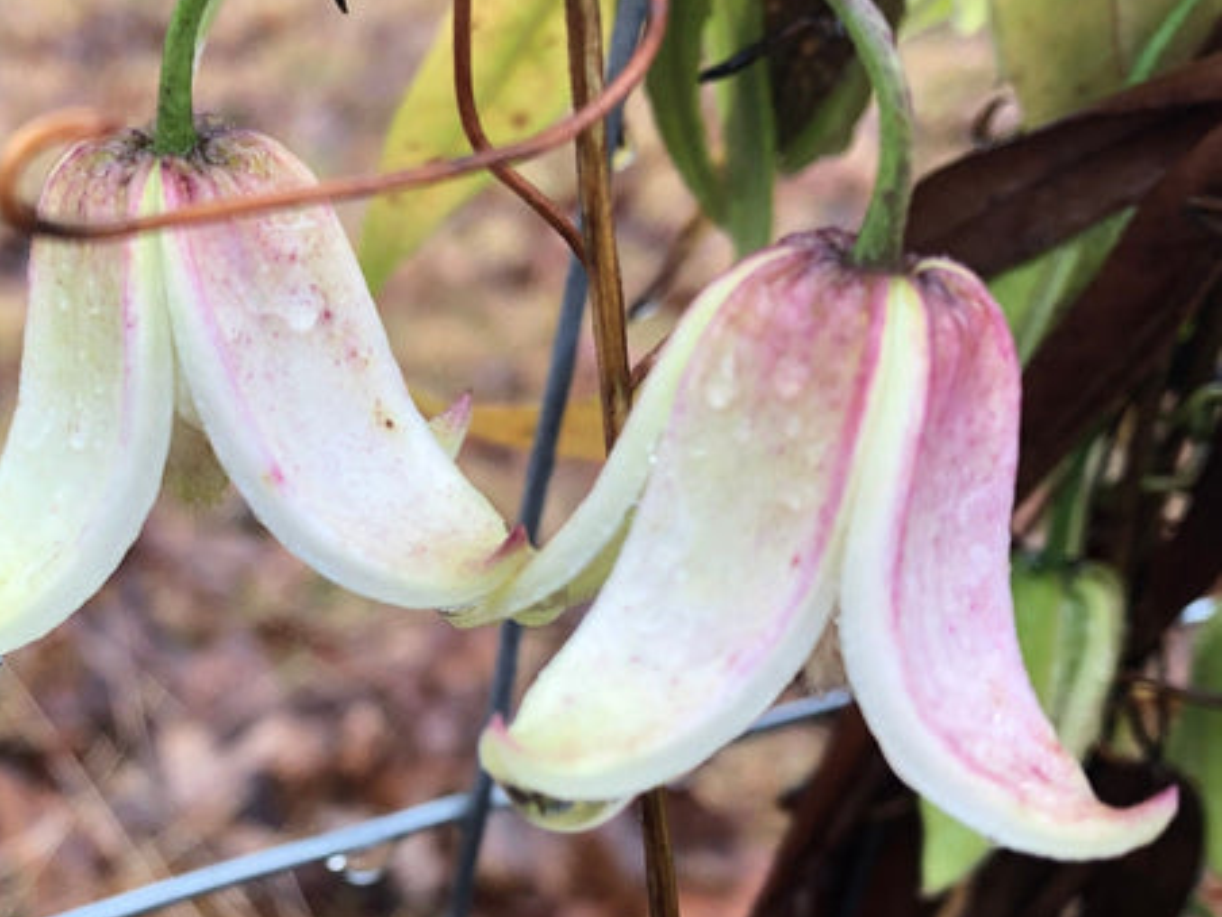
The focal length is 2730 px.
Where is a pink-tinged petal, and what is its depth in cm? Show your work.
Position in the image: (958, 588)
Edge pixels: (898, 279), (1012, 848)
Size in pixels = sqrt((1012 - 898)**2 + (848 - 279)**2) = 580 px
Actual size ~ 4.1 cm
Depth = focal length * actual size / size in pixels = 2730 * 4.1 / 580 = 19.3 cm
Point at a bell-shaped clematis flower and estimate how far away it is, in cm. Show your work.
Position in the image: (798, 536)
Edge pixels: (679, 774), (869, 271)
Size in pixels = sqrt((869 - 679)**2 + (774 - 271)**2) = 538 px
Actual size ~ 3.9 cm
Depth = focal length * actual size / size in pixels = 2730 * 3.9 / 538 = 19.8 cm
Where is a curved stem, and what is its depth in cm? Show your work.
Position in the image: (396, 177)
Edge pixels: (22, 231), (661, 41)
Size in pixels = sqrt((661 - 22)**2 + (231 - 41)**2) = 667 px
Actual size ~ 4.5 cm
Depth = focal length * actual size / size in pixels = 2730 * 4.5 / 667 = 18.4 cm
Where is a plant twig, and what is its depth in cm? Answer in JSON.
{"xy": [617, 366], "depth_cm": 20.4}
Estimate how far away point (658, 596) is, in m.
0.196
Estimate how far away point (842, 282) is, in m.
0.197
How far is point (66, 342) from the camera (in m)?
0.212
